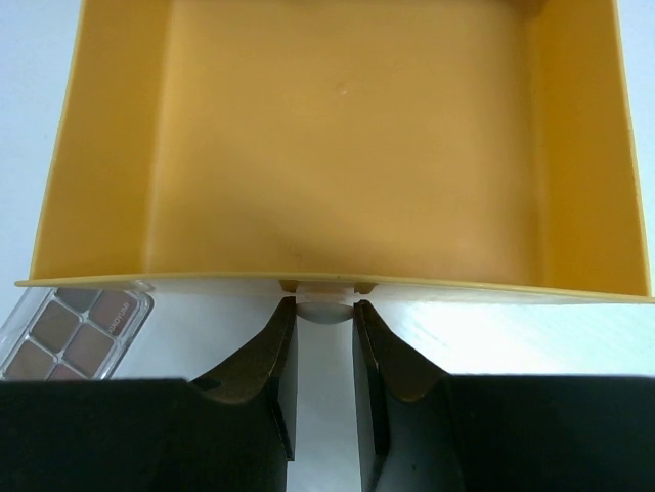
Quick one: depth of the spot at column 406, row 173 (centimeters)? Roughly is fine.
18

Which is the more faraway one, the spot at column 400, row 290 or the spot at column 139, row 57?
spot at column 139, row 57

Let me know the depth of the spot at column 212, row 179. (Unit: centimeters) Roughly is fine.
19

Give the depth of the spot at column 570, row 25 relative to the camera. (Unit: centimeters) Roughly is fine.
17

